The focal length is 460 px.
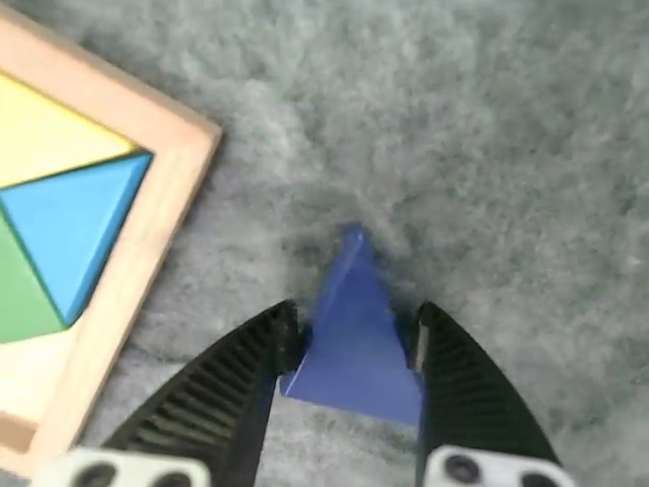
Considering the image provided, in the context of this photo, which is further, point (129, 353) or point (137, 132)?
point (129, 353)

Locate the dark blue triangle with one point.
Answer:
(352, 351)

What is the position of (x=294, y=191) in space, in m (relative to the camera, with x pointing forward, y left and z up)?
(0.110, 0.010, 0.013)

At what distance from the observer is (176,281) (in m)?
0.122

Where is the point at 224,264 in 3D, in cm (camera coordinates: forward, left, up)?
(11.9, 2.9, -0.5)

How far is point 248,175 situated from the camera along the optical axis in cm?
10.9

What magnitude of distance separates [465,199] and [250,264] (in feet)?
0.185

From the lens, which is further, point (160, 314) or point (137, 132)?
point (160, 314)

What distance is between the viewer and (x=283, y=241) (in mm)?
116

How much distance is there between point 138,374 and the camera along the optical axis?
0.441 feet

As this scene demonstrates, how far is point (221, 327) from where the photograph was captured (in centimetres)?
12.7

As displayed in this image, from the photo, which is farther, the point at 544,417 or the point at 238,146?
the point at 544,417

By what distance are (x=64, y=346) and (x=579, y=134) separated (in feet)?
0.470

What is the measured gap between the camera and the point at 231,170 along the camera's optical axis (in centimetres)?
10.9

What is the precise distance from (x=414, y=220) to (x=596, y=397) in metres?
0.079

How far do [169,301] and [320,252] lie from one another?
0.144 ft

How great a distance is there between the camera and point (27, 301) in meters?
0.114

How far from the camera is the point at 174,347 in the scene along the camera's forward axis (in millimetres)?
130
